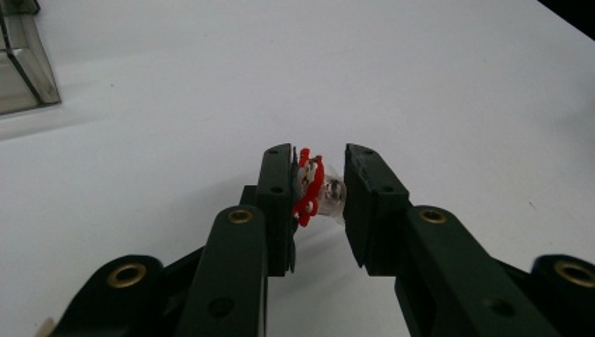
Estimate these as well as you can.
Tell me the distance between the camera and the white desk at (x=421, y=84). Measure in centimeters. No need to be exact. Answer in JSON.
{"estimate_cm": 21}

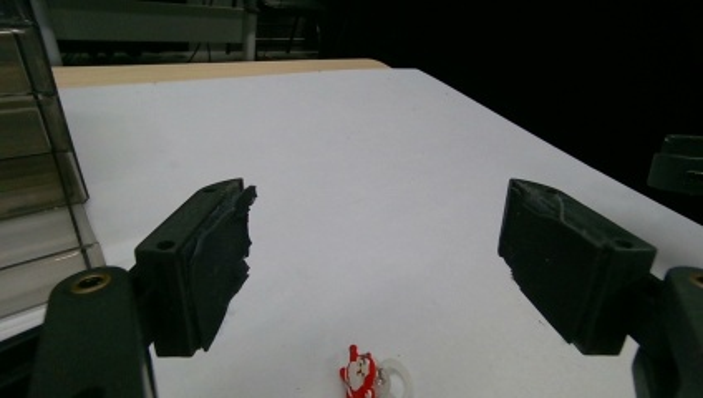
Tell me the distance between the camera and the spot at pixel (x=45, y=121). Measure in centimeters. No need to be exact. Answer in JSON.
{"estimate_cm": 18}

